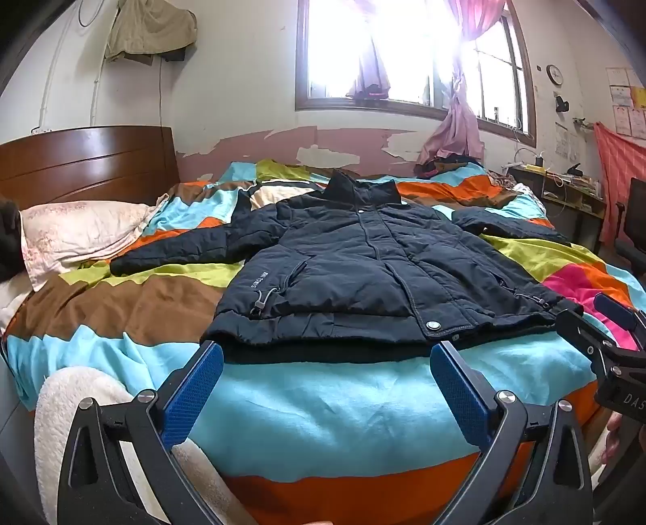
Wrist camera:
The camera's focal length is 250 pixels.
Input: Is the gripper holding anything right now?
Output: No, the jaws in the foreground are open and hold nothing.
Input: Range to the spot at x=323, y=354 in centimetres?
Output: 21.2 centimetres.
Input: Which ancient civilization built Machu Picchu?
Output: Machu Picchu was built by the Inca in the 15th century.
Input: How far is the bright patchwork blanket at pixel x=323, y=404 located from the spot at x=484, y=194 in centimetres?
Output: 126.0 centimetres.
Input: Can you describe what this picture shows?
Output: A dark jacket is spread out on a bed with a colourful striped cover, in a room with a bright window and peeling wall paint, with black gripper jaws in the foreground.
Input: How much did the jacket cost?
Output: Can't tell from the photo.
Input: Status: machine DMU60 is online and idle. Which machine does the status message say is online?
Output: The message says machine DMU60 is online.
